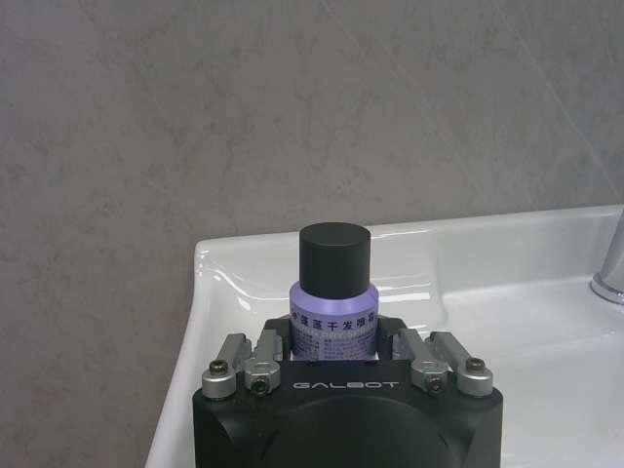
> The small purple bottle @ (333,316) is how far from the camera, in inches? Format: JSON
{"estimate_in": 6.9}
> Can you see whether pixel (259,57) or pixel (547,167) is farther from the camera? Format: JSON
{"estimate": "pixel (547,167)"}
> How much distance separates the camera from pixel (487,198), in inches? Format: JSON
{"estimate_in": 14.3}
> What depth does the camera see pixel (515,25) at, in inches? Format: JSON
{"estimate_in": 12.3}
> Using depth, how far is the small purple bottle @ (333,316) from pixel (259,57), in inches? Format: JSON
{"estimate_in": 8.5}
